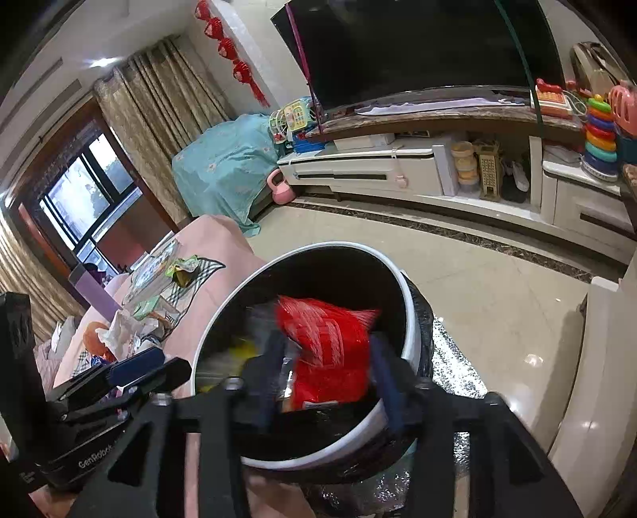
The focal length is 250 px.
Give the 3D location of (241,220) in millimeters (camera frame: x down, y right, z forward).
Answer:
(-368, -575, 1623)

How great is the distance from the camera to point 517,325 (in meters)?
0.51

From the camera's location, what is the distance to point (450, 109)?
0.62 metres

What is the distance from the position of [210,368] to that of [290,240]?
1.19 metres

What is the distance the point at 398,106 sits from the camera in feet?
2.60

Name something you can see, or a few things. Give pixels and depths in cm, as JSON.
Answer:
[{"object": "white-rimmed bin", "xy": [411, 310], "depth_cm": 13.9}, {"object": "red packet", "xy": [330, 342], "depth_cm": 13.4}]

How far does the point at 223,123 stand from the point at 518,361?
8.515 feet

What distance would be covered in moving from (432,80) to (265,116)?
4.464ft

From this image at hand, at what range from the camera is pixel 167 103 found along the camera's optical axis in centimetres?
160.7

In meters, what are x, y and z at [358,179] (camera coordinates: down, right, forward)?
(-0.454, 0.169, 1.117)

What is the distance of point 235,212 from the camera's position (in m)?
1.60

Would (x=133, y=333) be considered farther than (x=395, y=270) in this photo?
Yes

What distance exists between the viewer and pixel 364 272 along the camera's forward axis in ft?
0.71

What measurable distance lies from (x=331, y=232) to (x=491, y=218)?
0.76 m

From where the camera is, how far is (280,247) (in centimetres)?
135.5

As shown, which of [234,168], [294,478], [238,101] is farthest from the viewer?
[238,101]

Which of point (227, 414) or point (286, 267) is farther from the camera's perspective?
point (286, 267)

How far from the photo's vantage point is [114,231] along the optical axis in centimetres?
271.7
